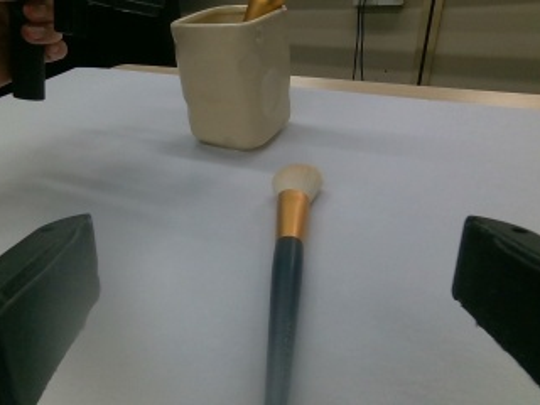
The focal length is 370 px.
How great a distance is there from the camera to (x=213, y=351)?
0.175 metres

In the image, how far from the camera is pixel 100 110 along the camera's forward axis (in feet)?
1.482

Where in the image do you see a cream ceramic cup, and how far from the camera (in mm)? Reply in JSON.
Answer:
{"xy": [235, 80], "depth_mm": 291}

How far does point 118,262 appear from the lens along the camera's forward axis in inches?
8.95

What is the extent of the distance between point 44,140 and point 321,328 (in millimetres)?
367

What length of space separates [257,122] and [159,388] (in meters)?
0.221

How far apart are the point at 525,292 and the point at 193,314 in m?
0.153

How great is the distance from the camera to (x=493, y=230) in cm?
8.5

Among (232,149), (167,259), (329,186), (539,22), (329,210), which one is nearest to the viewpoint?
(167,259)

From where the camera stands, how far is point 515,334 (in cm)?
8.0

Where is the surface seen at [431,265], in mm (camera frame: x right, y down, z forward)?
(89, 35, 212)

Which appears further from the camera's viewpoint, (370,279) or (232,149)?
(232,149)

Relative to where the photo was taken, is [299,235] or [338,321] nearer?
[338,321]

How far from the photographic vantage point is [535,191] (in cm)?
26.1

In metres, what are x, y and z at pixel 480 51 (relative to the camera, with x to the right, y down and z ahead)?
(0.715, -0.517, 1.305)

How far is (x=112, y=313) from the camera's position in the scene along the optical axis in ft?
0.644

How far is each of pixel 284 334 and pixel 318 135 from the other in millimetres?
224

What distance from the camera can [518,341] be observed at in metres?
0.079
